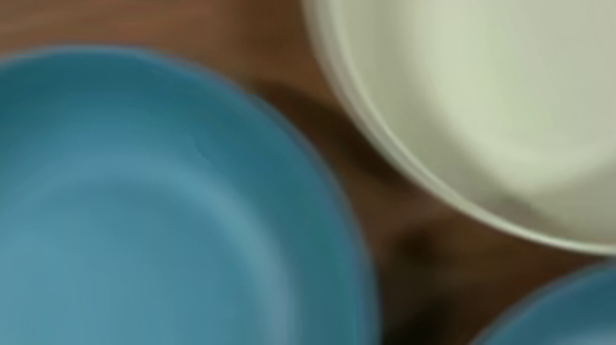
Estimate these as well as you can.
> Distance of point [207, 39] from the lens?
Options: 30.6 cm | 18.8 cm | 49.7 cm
30.6 cm
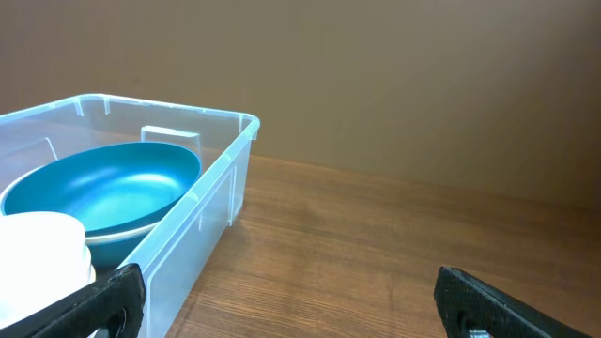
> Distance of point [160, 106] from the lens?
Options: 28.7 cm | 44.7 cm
44.7 cm
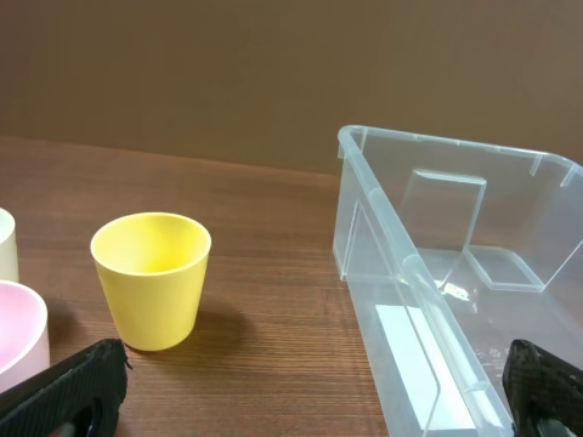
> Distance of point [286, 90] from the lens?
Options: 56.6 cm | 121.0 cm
56.6 cm
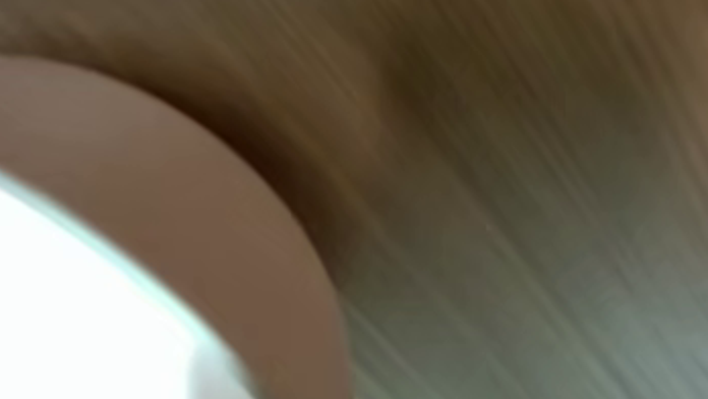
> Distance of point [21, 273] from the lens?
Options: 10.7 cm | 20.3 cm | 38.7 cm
10.7 cm
